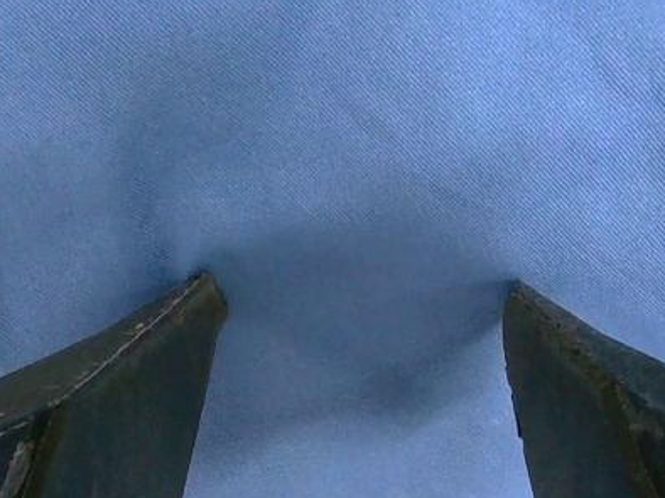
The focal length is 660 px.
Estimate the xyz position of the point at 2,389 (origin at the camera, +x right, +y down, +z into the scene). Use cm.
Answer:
(-4.2, 1.8, 8.8)

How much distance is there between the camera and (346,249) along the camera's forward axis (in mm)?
136

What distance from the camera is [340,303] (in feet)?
0.471

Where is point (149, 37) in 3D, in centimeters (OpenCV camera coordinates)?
(-3.4, -3.9, 12.3)

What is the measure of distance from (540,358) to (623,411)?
36 mm

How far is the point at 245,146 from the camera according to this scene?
0.131 m

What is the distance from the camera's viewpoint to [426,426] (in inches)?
6.25

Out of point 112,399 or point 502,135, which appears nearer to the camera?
point 112,399

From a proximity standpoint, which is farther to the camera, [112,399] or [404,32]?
[404,32]

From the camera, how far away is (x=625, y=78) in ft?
0.402

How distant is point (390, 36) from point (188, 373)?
75mm

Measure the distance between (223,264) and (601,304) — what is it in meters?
0.082

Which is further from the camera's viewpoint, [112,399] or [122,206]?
[122,206]

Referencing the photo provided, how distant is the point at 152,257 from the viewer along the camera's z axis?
0.464 ft

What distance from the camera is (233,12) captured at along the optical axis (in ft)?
0.394

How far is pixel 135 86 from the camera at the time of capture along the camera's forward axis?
127mm

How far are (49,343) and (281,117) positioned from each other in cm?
7.2

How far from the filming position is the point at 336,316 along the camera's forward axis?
14.5 centimetres

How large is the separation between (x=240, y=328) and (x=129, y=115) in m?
0.052

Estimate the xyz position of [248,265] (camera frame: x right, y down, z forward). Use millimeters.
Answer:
(-17, 3, 141)

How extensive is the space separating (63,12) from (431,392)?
0.111 metres
